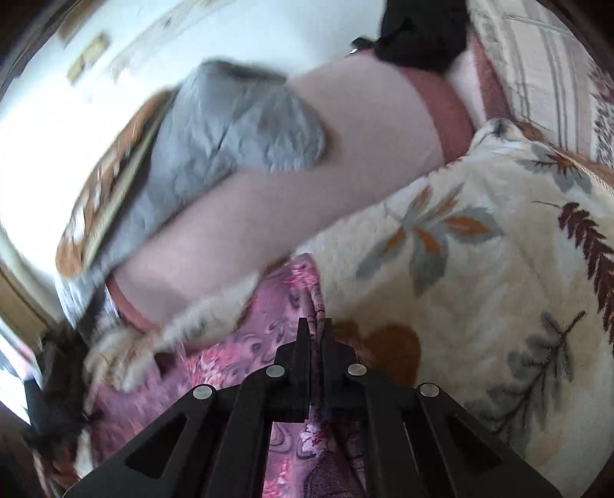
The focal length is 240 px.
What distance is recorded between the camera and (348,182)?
292 mm

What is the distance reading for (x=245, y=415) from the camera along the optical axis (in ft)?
0.18

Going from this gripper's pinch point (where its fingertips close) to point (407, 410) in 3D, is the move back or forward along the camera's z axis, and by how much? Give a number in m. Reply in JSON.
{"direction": "back", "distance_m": 0.068}

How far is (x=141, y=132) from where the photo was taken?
0.611 feet

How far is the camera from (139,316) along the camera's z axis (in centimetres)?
37.4

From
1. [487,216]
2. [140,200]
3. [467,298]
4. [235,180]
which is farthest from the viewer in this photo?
[235,180]

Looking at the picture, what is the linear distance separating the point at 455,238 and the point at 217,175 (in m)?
0.27

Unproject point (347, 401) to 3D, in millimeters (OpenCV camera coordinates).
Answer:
(13, 47, 68)

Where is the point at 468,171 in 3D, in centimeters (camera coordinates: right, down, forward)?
(20.6, -11.7, 24.0)

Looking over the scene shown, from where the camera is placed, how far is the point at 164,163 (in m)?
0.21

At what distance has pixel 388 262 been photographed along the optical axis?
0.705 ft

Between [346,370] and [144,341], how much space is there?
1.511 feet

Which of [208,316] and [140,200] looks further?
[208,316]

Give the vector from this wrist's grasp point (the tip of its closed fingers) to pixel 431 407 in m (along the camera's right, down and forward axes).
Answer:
(0.037, 0.009, -0.073)

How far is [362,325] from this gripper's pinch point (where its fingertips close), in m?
0.07

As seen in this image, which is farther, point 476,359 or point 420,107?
point 420,107

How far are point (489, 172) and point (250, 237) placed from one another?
1.087 ft

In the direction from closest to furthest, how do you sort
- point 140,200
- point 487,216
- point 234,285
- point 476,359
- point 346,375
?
point 346,375, point 476,359, point 487,216, point 140,200, point 234,285

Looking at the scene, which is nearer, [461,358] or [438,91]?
[461,358]

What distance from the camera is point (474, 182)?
8.70 inches

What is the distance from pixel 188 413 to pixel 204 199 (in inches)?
11.02

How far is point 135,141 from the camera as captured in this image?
18.5 centimetres

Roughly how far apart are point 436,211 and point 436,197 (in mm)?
29

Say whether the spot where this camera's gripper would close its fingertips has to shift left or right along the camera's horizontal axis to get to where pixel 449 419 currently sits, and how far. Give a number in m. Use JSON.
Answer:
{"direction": "right", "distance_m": 0.043}

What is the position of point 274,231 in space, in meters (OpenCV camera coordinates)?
(-0.049, -0.040, 0.315)

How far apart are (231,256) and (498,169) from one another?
15.15 inches

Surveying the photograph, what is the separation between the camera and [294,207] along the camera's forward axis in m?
0.30
